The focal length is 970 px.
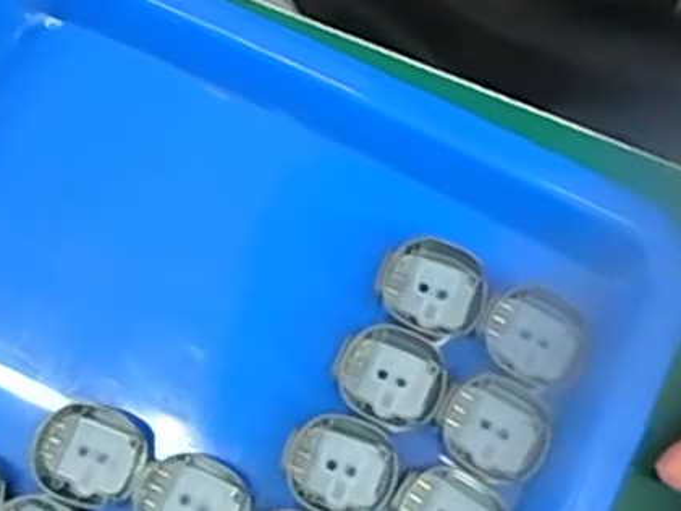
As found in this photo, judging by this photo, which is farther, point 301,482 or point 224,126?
point 224,126

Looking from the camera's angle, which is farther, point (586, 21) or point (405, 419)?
point (586, 21)

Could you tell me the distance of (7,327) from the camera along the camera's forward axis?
0.264 metres

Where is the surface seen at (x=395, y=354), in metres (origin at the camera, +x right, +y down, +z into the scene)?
(0.014, 0.026, 0.255)

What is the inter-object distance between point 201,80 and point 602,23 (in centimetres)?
16.9

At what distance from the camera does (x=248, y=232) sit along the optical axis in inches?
10.74

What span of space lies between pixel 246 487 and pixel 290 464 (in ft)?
0.041

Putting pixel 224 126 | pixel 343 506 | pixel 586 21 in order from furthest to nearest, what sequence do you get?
pixel 586 21
pixel 224 126
pixel 343 506

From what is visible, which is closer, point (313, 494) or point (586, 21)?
point (313, 494)

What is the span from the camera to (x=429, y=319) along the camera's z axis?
25.8cm

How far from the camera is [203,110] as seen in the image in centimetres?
27.7

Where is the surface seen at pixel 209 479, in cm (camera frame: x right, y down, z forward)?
(-3.4, 5.7, 24.9)

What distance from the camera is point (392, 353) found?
0.255 meters

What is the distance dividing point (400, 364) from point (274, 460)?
41 millimetres

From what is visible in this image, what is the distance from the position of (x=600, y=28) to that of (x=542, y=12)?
0.080 ft

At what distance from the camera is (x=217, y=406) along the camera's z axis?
25.7 centimetres

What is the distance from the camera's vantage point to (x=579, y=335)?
9.99 inches

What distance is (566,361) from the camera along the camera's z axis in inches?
9.99

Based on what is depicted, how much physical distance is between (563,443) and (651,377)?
27 mm

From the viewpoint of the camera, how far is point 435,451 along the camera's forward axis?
0.249 meters

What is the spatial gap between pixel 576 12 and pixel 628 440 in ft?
0.638

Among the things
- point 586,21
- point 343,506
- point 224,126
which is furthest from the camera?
point 586,21

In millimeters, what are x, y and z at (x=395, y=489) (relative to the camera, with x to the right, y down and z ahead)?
(14, 59, 246)
